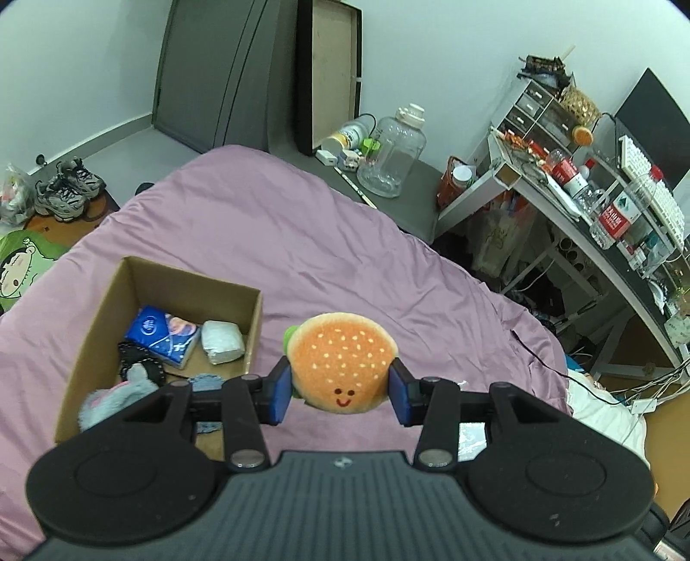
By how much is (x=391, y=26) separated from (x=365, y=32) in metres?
0.085

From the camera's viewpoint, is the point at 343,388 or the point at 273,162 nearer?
the point at 343,388

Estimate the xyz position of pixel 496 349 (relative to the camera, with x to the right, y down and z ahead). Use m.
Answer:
(0.271, 0.109, 0.512)

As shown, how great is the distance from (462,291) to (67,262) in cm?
62.4

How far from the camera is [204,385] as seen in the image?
0.290 m

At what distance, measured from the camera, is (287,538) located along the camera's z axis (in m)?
0.039

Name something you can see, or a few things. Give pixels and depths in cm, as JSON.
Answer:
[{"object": "fuzzy round burger plush", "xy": [342, 362], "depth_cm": 13.1}]

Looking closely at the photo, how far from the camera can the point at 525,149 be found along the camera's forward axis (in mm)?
592

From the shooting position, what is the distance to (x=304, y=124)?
0.683 metres

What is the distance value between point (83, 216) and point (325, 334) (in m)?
1.156

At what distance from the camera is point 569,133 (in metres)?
0.605

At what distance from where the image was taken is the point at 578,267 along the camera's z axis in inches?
31.39

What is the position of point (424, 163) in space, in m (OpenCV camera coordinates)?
(0.263, -0.397, 0.952)

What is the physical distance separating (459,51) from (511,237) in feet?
1.888

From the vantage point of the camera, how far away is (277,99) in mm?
609

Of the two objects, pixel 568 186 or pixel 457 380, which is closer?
pixel 457 380

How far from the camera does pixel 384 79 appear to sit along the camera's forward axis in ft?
2.782
